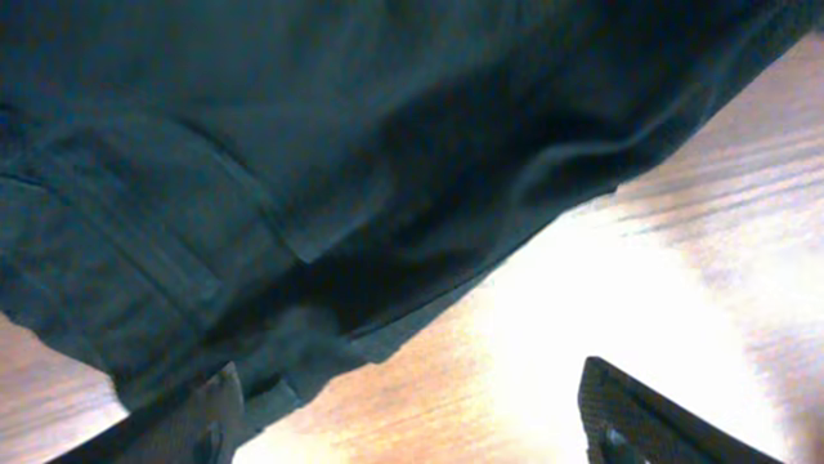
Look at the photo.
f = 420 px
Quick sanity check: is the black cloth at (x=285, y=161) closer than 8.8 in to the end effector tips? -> yes
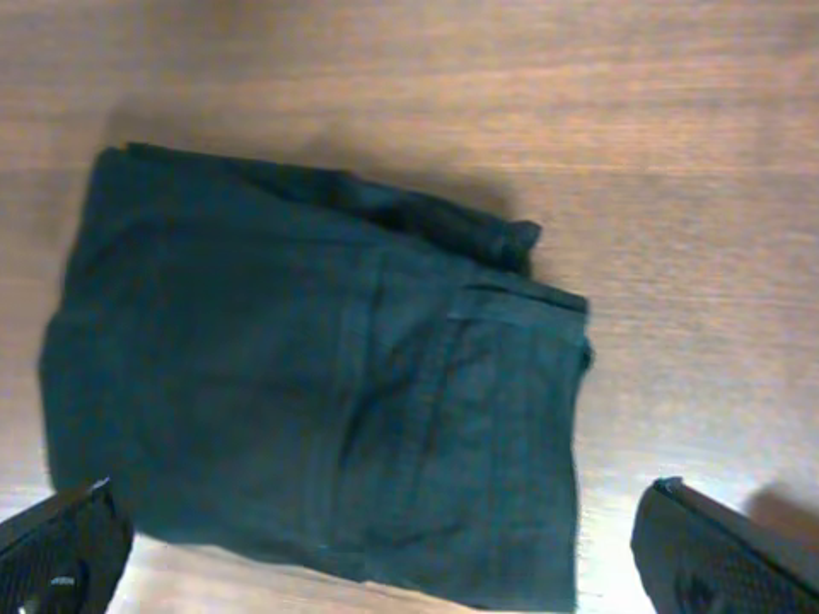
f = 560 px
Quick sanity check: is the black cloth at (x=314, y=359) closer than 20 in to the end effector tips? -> yes
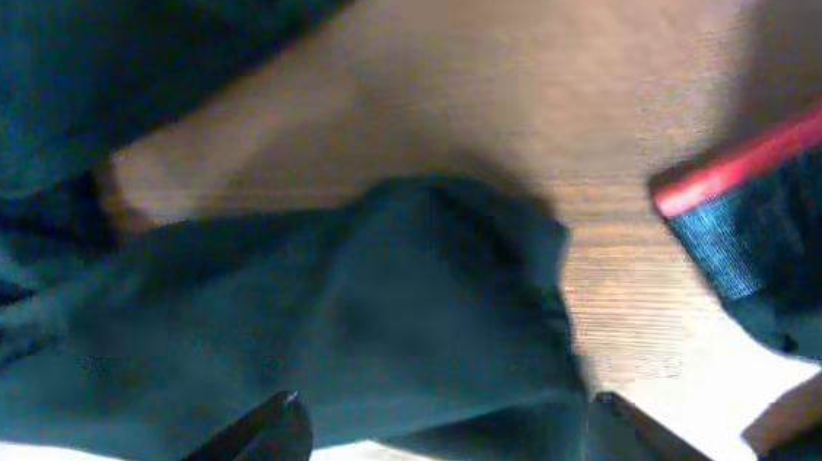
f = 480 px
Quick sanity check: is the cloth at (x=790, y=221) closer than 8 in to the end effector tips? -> yes
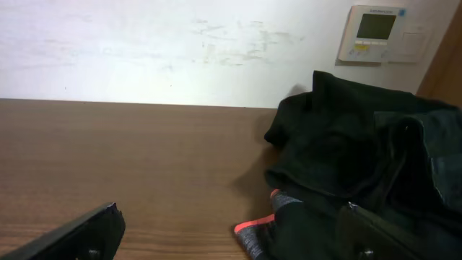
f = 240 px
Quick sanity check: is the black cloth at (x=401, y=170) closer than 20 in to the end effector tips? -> yes
